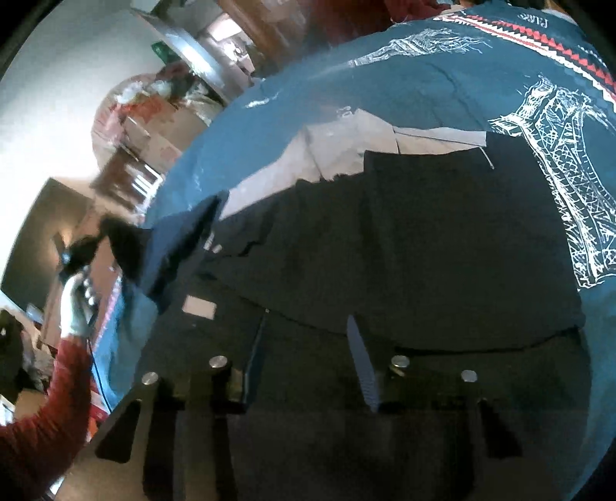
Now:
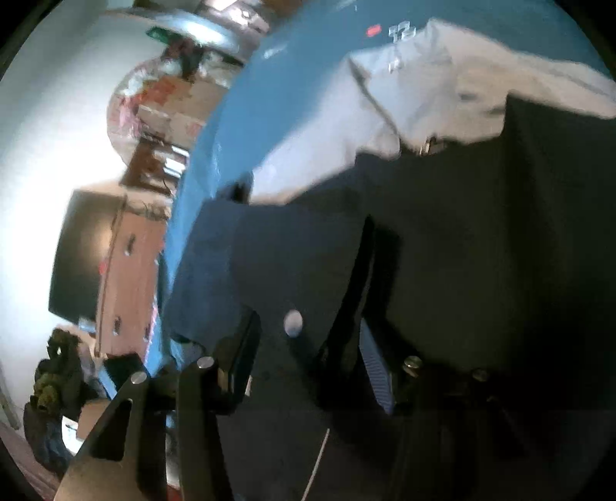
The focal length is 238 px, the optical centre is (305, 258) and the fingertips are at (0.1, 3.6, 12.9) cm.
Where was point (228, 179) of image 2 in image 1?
[208, 195]
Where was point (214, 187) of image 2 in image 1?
[193, 200]
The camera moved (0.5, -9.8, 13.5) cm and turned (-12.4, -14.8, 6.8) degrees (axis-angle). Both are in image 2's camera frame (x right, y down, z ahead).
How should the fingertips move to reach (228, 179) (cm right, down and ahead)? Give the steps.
Same point in image 1: (208, 195)
Lens distortion: too large to triangulate
Depth ≈ 27.3 cm
Right of the camera ≈ -9.6 cm
Down from the camera ≈ -9.7 cm
Offset = (right, down, depth) − fingertips = (-9.6, -9.7, 27.3) − (0.1, 3.6, 12.9) = (-9.7, -13.3, 14.4) cm
Would the fingertips close on that exact spot? no
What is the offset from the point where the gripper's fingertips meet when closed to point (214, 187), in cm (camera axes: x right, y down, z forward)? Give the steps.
Same point in image 1: (193, 200)
Lens distortion: too large to triangulate
Depth ≈ 30.5 cm
Right of the camera ≈ -12.8 cm
Down from the camera ≈ -9.9 cm
Offset = (right, down, depth) − fingertips = (-12.8, -9.9, 30.5) − (0.1, 3.6, 12.9) = (-12.9, -13.5, 17.6) cm
Would the fingertips close on that exact spot? no
